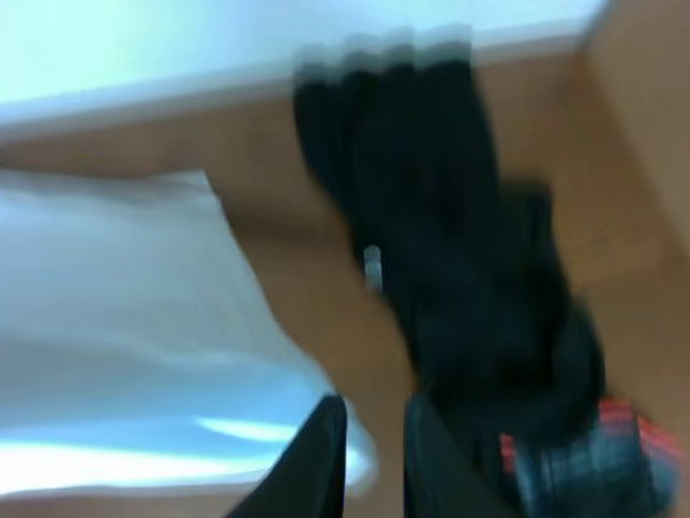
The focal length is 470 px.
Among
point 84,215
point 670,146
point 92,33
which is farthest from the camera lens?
point 670,146

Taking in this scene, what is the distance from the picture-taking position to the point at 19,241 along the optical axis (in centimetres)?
46.5

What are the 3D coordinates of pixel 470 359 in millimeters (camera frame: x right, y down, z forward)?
(117, 92, 424)

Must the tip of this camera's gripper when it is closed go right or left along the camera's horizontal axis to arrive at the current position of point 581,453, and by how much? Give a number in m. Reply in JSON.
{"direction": "right", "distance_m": 0.191}

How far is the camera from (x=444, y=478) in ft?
0.198

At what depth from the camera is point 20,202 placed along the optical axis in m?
0.480

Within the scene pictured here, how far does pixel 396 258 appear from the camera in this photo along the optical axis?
466mm

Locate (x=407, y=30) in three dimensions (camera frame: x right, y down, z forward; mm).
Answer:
(74, -265, 535)

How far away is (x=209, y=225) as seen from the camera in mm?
491

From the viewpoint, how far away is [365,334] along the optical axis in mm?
466

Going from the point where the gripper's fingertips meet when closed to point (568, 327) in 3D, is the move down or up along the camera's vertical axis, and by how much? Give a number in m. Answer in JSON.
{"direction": "down", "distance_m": 0.026}

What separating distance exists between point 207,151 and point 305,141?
107 millimetres

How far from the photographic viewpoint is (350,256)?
492 millimetres

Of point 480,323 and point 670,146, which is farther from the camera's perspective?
point 670,146

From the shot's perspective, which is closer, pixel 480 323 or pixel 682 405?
pixel 480 323

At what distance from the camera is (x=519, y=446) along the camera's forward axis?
1.226ft

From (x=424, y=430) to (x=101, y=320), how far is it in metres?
0.435

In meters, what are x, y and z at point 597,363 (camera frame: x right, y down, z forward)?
(0.220, 0.091, 0.392)

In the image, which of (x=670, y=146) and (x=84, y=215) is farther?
(x=670, y=146)

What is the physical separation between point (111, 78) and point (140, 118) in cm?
4.9

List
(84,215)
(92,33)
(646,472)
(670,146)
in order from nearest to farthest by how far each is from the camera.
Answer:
(646,472)
(92,33)
(84,215)
(670,146)

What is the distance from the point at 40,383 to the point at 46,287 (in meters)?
0.091

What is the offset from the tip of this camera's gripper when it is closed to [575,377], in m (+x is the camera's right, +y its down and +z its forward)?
(0.191, 0.067, 0.289)

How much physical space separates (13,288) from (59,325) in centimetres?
5.9

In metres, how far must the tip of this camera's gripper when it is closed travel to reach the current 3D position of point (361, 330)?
0.375

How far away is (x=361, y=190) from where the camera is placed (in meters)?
0.466

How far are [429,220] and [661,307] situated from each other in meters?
0.295
